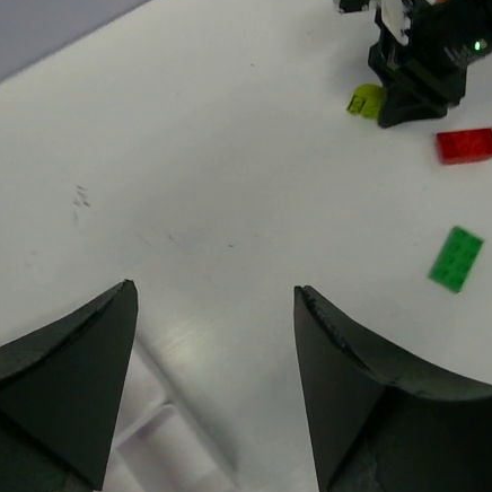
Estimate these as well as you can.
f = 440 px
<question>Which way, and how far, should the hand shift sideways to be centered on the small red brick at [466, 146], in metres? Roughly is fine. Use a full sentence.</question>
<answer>Measured sideways from the fingers, the position of the small red brick at [466, 146] is 0.25 metres right.</answer>
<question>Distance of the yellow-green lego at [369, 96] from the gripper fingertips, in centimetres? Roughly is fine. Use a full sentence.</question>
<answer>The Euclidean distance from the gripper fingertips to the yellow-green lego at [369, 96] is 40 centimetres.</answer>
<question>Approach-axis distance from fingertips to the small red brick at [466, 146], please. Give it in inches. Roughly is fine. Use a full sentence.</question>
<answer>The forward offset of the small red brick at [466, 146] from the gripper's fingertips along the tool axis is 12 inches.</answer>
